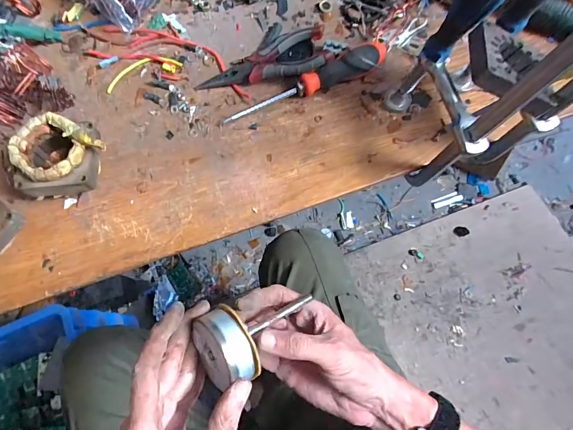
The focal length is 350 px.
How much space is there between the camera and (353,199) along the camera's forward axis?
45.60 inches

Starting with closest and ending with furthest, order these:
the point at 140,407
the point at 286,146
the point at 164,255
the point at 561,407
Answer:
the point at 140,407 < the point at 164,255 < the point at 286,146 < the point at 561,407

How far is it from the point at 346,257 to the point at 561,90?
0.798 metres

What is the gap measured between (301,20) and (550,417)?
44.53 inches

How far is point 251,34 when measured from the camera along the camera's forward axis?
436mm

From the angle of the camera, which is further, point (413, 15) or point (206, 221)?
point (413, 15)

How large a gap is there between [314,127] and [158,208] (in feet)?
0.646

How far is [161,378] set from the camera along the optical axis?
25.0cm

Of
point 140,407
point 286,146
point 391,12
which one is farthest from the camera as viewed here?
point 391,12

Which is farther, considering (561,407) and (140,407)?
(561,407)

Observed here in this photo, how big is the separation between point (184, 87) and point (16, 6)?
25.4 centimetres

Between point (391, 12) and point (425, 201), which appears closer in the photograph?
point (391, 12)

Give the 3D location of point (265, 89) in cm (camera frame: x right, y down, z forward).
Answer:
(-2.6, -14.8, 41.1)

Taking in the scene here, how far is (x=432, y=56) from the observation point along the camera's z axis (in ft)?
1.107

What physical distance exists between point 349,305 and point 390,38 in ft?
1.144

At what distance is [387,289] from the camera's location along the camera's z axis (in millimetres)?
1049

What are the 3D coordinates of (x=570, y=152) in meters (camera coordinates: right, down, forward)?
(0.970, -0.215, 1.308)

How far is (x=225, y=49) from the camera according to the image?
1.398 feet

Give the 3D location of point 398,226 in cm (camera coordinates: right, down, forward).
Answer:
(35.2, 3.7, 115.3)

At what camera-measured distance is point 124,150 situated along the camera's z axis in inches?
14.89

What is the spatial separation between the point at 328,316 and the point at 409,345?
789mm

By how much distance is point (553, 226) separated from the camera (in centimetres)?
117.3

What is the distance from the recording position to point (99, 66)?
0.406 m
